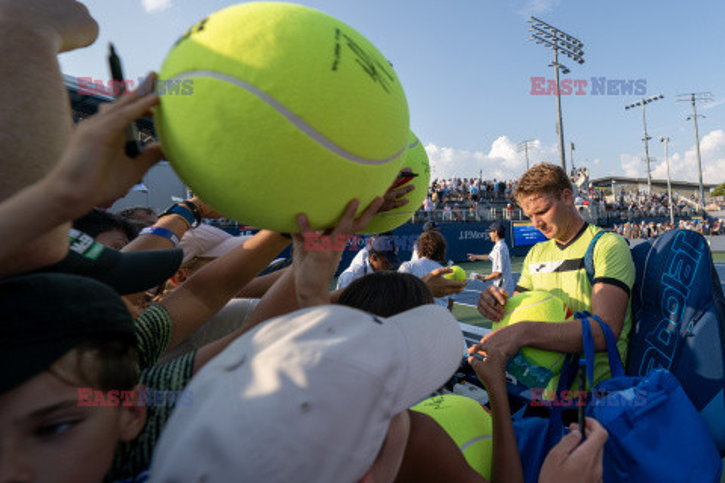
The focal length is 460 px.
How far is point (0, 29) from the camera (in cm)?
57.3
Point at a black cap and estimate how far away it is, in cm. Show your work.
Position in the image: (118, 264)
Edge pixels: (41, 269), (175, 270)
Size in pixels = √((175 − 41)² + (270 − 269)²) = 134 px
Physical size ≈ 22.0 cm
Distance = focal length × physical size / size in pixels = 460 × 22.0 / 134 = 75.5 cm
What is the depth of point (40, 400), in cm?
55.1
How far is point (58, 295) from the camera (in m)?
0.57
